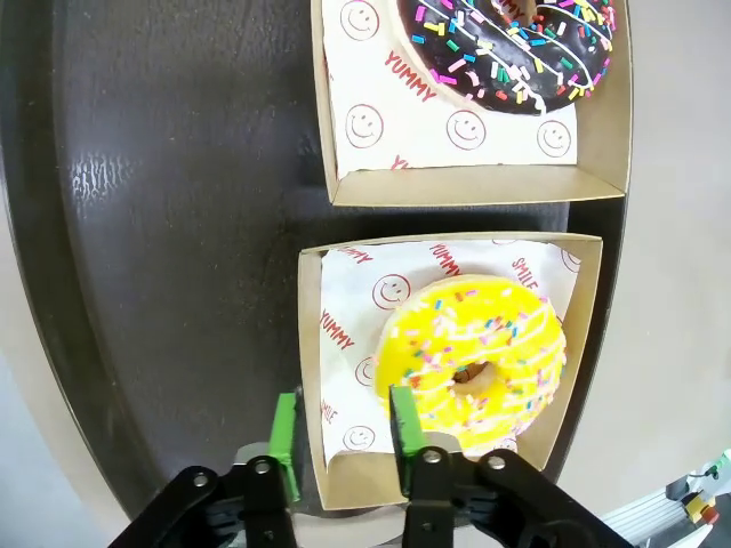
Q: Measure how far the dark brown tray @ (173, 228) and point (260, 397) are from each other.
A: Approx. 9.8 cm.
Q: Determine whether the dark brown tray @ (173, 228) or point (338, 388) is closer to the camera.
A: The dark brown tray @ (173, 228).
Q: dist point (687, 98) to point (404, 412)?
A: Approx. 24.3 cm.
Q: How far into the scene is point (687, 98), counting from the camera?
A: Approx. 17.7 cm.
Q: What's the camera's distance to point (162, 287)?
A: Approx. 18.0 cm.
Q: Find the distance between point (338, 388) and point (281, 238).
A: Approx. 8.1 cm.
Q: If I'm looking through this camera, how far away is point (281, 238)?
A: Approx. 17.9 cm.
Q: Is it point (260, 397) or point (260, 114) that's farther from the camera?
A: Point (260, 397).
